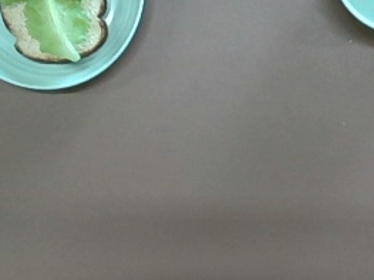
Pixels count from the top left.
the depth at the spot at pixel (40, 94)?
Answer:
23.2 in, roughly.
Along the viewing direction, how far away is the spot at pixel (143, 114)?
Answer:
22.7 in, roughly.
How far is the spot at pixel (366, 243) from me, looking through this camera?
Answer:
Roughly 21.8 in from the viewpoint.
What's the distance to the spot at pixel (215, 112) from the camera position?
Answer:
About 22.3 in.
Measure how far the spot at pixel (215, 112) and the spot at pixel (328, 254) are from each other.
Answer:
Around 7.4 in.
Less than 54 in from the camera: is that where the spot at pixel (326, 128) is?
Answer:
yes
Compute the norm of the vector from the spot at pixel (326, 128) to the spot at pixel (40, 94).
Answer:
I get 11.6 in.
distance from camera to the spot at pixel (328, 254)?
Answer:
I'd say 22.0 in.
